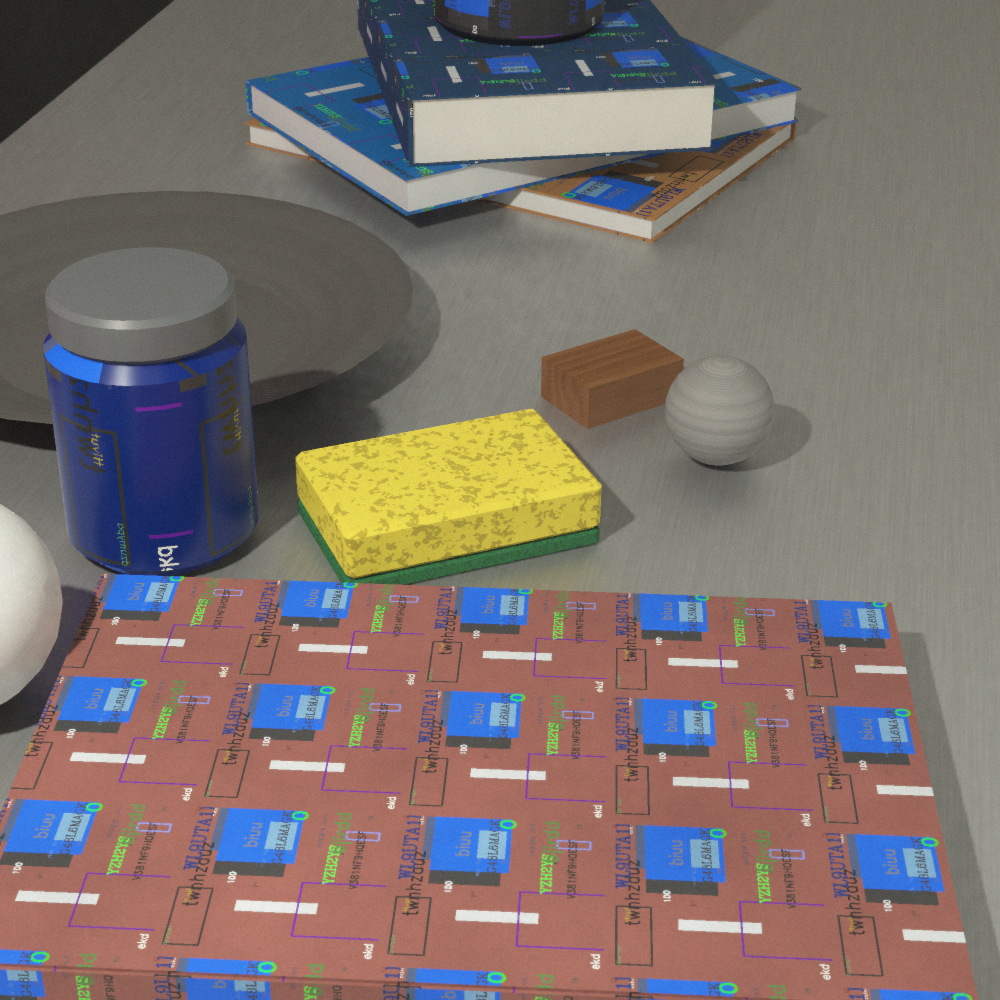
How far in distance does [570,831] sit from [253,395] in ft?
0.893

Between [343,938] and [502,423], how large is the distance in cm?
25.3

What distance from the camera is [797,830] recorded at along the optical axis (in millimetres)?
494

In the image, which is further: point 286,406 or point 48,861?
point 286,406

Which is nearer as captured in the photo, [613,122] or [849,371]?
[849,371]

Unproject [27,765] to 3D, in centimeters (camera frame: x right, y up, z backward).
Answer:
(-12.8, -7.2, -51.4)

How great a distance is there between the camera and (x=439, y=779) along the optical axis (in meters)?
0.510

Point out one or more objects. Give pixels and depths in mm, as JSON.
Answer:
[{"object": "book", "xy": [537, 88], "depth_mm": 862}, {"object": "sponge", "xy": [447, 499], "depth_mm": 625}]

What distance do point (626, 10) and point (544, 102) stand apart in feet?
0.430

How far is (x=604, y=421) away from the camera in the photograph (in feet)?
2.363

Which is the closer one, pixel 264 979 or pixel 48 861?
pixel 264 979

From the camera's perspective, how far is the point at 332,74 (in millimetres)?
976

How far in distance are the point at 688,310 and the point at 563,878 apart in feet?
1.244

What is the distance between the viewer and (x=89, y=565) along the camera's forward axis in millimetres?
634

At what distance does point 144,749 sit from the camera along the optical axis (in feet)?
1.707

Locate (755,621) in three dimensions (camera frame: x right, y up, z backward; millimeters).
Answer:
(78, -37, -575)

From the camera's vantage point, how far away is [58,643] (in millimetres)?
596

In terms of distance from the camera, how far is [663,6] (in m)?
1.183
